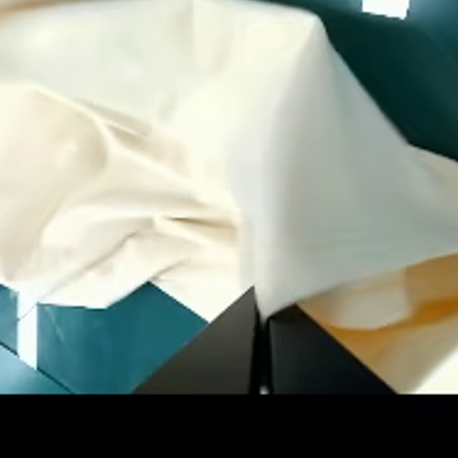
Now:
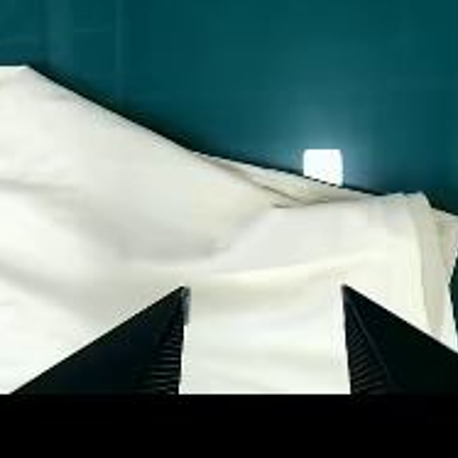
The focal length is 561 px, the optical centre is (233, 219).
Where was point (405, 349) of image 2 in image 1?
on the gripper
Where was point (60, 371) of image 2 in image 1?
on the gripper
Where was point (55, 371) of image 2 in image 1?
on the gripper
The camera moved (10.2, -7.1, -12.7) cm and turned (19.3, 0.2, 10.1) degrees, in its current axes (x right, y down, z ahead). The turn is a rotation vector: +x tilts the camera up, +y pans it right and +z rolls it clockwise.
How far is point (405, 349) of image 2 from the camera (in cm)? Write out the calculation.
In image 1: it moves with the camera, so can't triangulate
Depth by eye ≈ 12.1 cm
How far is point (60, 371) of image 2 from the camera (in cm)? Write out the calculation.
In image 1: it moves with the camera, so can't triangulate
Depth by eye ≈ 11.3 cm
